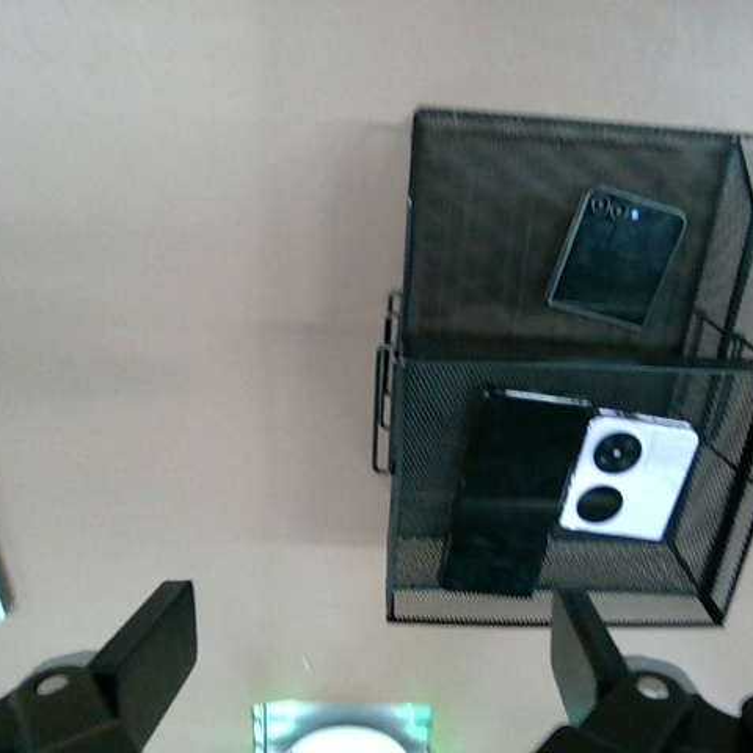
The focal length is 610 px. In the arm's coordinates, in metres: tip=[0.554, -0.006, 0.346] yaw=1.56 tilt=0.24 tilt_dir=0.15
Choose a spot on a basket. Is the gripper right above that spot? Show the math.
Basket: pixel (403, 366)
Spot straight below the gripper: (384, 303)
Error right in the picture ≈ 0.012 m
Error up in the picture ≈ -0.001 m
Picture right, in the arm's axes = (cos(yaw), sin(yaw)) = (cos(1.56), sin(1.56)) = (0.011, 1.000)
Picture up, in the arm's axes = (-sin(yaw), cos(yaw)) = (-1.000, 0.011)
Move = error right × picture right + error up × picture up = 0.012 × (0.011, 1.000) + (-0.001) × (-1.000, 0.011) = (0.001, 0.012) m
Goal = tip + move = (0.554, -0.006) + (0.001, 0.012) = (0.555, 0.006) m
Distance to move = √(0.001² + 0.012²) = 0.012 m
Lined up (within 0.02 m)? 0.012 < 0.02, so yes
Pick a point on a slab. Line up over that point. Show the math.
Slab: pixel (502, 491)
Spot straight below the gripper: (384, 303)
Error right in the picture ≈ 0.075 m
Error up in the picture ≈ -0.095 m
Picture right, in the arm's axes = (cos(yaw), sin(yaw)) = (cos(1.56), sin(1.56)) = (0.011, 1.000)
Picture up, in the arm's axes = (-sin(yaw), cos(yaw)) = (-1.000, 0.011)
Move = error right × picture right + error up × picture up = 0.075 × (0.011, 1.000) + (-0.095) × (-1.000, 0.011) = (0.096, 0.074) m
Goal = tip + move = (0.554, -0.006) + (0.096, 0.074) = (0.650, 0.068) m
Distance to move = √(0.096² + 0.074²) = 0.121 m
Lined up before moving (within 0.02 m)? 0.121 ≥ 0.02, so no
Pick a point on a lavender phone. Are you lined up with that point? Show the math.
Lavender phone: pixel (628, 476)
Spot straight below the gripper: (384, 303)
Error right in the picture ≈ 0.158 m
Error up in the picture ≈ -0.086 m
Picture right, in the arm's axes = (cos(yaw), sin(yaw)) = (cos(1.56), sin(1.56)) = (0.011, 1.000)
Picture up, in the arm's axes = (-sin(yaw), cos(yaw)) = (-1.000, 0.011)
Move = error right × picture right + error up × picture up = 0.158 × (0.011, 1.000) + (-0.086) × (-1.000, 0.011) = (0.088, 0.157) m
Goal = tip + move = (0.554, -0.006) + (0.088, 0.157) = (0.642, 0.151) m
Distance to move = √(0.088² + 0.157²) = 0.180 m
Lined up (within 0.02 m)? 0.180 ≥ 0.02, so no
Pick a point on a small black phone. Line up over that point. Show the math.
Small black phone: pixel (618, 256)
Spot straight below the gripper: (384, 303)
Error right in the picture ≈ 0.165 m
Error up in the picture ≈ 0.046 m
Picture right, in the arm's axes = (cos(yaw), sin(yaw)) = (cos(1.56), sin(1.56)) = (0.011, 1.000)
Picture up, in the arm's axes = (-sin(yaw), cos(yaw)) = (-1.000, 0.011)
Move = error right × picture right + error up × picture up = 0.165 × (0.011, 1.000) + 0.046 × (-1.000, 0.011) = (-0.044, 0.166) m
Goal = tip + move = (0.554, -0.006) + (-0.044, 0.166) = (0.510, 0.160) m
Distance to move = √((-0.044)² + 0.166²) = 0.172 m
Lined up before moving (within 0.02 m)? 0.172 ≥ 0.02, so no
